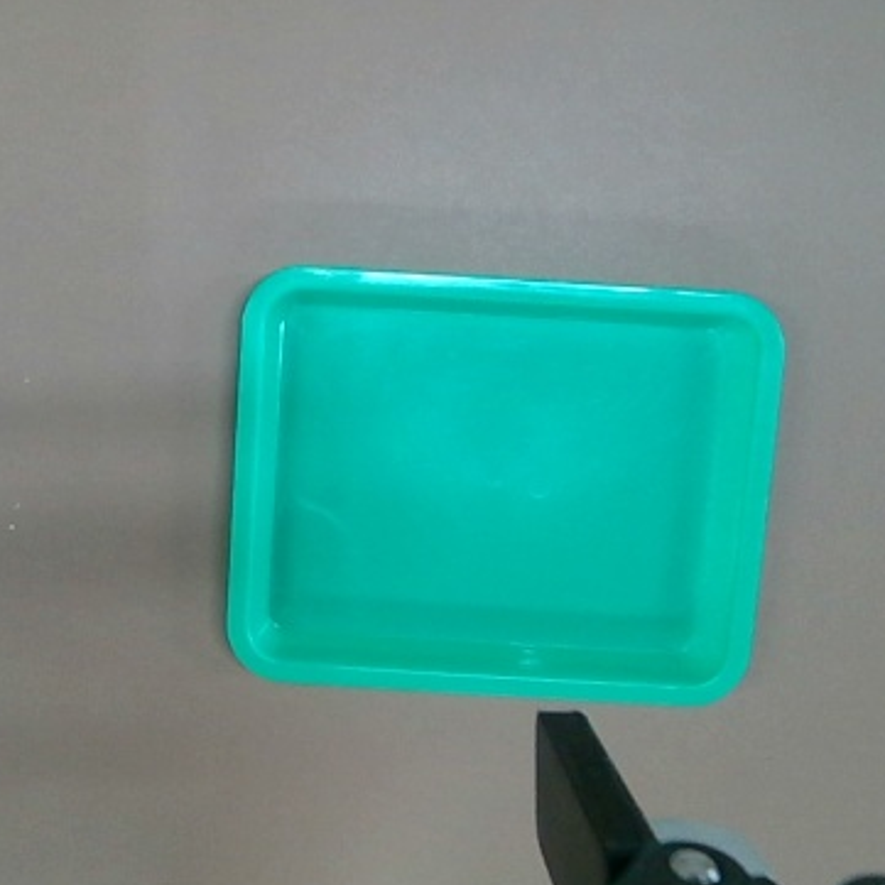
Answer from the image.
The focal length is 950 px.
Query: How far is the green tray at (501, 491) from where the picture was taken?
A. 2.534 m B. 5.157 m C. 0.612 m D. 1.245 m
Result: C
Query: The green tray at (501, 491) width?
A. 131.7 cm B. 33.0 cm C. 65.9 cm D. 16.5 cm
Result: B
